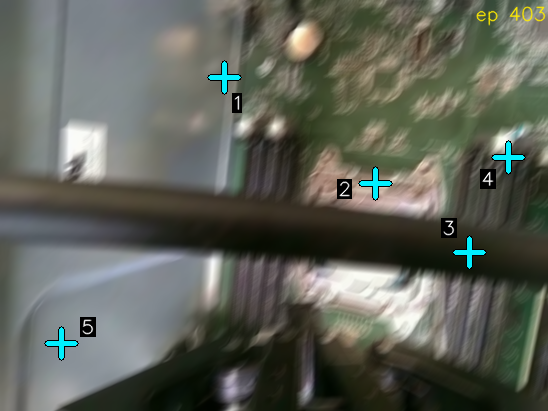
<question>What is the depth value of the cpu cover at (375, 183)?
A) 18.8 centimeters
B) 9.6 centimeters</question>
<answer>A</answer>
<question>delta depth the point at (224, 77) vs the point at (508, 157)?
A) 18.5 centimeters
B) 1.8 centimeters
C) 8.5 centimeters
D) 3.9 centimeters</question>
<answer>D</answer>
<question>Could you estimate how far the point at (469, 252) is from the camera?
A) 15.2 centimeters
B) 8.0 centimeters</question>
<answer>B</answer>
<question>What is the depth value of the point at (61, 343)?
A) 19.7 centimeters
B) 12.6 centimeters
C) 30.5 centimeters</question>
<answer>B</answer>
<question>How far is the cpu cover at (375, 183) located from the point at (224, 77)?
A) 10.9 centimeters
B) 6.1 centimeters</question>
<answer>A</answer>
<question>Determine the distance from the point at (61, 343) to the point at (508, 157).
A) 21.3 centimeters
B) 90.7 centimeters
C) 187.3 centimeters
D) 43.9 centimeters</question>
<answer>A</answer>
